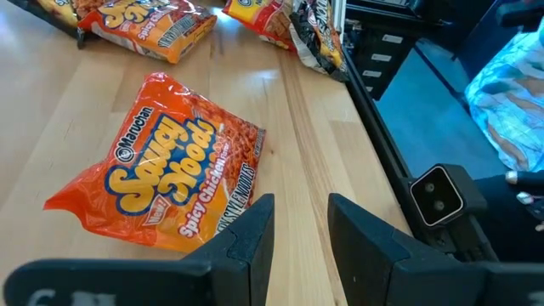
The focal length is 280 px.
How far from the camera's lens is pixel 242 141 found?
23.6 centimetres

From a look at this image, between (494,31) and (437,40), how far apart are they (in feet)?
1.627

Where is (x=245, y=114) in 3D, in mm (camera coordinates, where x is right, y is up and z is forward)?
(-33, 47, 311)

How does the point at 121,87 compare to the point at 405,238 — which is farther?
the point at 121,87

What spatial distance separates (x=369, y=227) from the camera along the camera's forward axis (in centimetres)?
7.5

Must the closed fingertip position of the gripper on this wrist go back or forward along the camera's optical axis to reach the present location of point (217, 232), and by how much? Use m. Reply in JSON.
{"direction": "forward", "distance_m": 0.084}

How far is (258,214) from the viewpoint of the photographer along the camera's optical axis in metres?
0.084

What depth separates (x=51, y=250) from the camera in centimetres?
18.7

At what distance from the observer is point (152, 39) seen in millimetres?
308

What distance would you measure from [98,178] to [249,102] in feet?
0.657

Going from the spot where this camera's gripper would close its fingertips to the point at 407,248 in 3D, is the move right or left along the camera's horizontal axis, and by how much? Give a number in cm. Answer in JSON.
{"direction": "right", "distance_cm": 2.1}

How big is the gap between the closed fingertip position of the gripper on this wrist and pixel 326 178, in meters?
0.175

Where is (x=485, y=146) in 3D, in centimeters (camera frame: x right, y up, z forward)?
(135.7, 5.9, 174.9)

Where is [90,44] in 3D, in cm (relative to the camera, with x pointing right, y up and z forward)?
(-22.2, 13.4, 32.9)

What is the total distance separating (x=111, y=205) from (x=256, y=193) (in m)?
0.120

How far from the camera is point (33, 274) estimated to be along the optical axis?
36 mm

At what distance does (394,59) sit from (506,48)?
1770 mm

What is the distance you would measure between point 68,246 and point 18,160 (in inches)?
3.64

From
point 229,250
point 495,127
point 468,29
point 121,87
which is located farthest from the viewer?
point 468,29

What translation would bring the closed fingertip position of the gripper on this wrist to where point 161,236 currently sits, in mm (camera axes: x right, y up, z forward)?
(-83, -34, 69)

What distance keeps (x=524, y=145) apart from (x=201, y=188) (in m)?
2.090

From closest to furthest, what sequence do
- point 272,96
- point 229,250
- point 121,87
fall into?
1. point 229,250
2. point 121,87
3. point 272,96

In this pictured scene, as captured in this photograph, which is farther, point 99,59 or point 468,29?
point 468,29

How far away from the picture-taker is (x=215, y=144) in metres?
0.215

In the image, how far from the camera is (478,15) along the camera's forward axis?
2213 millimetres

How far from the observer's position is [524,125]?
5.348 ft

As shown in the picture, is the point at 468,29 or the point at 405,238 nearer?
the point at 405,238
